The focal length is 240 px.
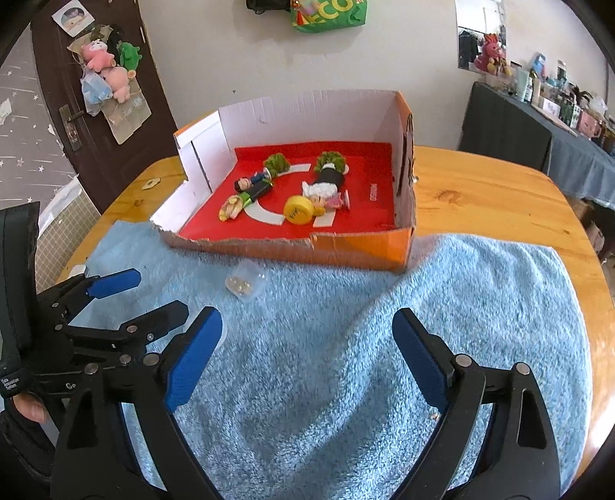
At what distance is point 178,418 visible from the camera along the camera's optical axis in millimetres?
131

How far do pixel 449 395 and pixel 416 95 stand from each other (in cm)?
129.3

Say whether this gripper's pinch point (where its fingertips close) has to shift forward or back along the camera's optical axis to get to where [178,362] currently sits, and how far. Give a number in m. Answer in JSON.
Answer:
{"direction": "back", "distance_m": 0.061}

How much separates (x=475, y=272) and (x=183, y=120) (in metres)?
1.75

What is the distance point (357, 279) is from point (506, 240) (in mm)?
187

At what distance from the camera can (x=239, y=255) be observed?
22.9cm

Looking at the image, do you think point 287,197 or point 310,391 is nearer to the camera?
point 310,391

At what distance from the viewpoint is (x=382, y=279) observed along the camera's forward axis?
7.53 inches

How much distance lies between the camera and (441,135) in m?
1.05

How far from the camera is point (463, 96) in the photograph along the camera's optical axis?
83.4 centimetres

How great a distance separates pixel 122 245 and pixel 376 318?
37.1 cm

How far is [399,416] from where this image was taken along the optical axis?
0.11 meters

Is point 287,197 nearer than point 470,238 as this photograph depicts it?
No

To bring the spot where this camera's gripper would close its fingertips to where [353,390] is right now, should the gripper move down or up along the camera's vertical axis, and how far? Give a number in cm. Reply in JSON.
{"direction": "down", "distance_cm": 5.9}

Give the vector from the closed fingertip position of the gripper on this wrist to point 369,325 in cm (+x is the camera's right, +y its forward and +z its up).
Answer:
(4.4, 2.8, -2.0)

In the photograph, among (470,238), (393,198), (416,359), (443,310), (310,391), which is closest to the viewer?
(416,359)

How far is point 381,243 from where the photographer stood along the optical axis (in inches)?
6.46

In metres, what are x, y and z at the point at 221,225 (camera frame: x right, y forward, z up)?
(-0.102, 0.273, 0.025)

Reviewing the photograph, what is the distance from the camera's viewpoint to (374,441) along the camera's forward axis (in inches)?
4.15

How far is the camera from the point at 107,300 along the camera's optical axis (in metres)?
0.22

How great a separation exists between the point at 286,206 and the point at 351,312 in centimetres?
12.4

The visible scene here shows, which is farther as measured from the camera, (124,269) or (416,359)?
(124,269)

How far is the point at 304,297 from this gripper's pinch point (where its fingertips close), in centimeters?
6.7

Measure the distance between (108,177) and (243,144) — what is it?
3.647ft

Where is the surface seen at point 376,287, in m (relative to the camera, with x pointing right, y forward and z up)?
(0.058, 0.188, -0.035)

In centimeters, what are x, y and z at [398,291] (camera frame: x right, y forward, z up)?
(7.0, 16.8, -3.5)

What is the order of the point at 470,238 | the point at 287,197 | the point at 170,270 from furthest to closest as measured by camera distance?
1. the point at 287,197
2. the point at 170,270
3. the point at 470,238
